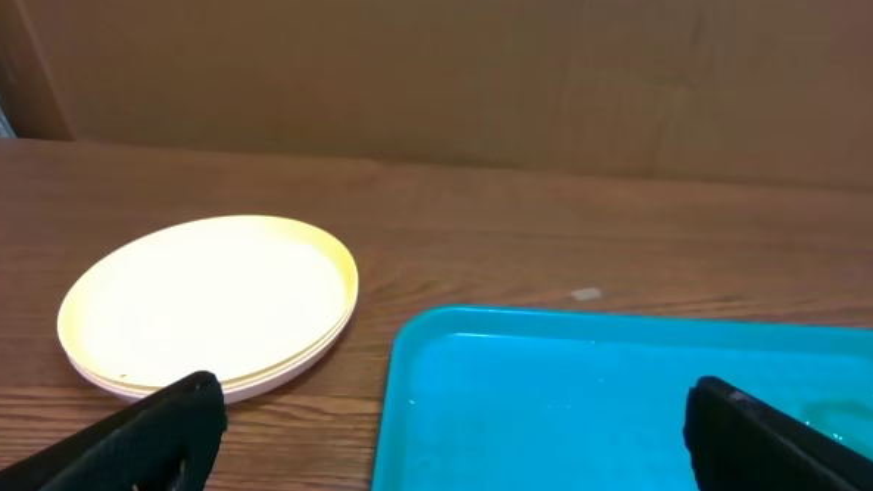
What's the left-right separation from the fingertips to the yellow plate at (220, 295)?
17.1 centimeters left
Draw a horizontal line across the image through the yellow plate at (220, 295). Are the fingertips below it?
yes
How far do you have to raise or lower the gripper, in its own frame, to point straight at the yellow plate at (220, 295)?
12.3 centimeters down
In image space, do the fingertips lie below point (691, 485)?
no
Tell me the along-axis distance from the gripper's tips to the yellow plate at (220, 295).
21.8 centimeters
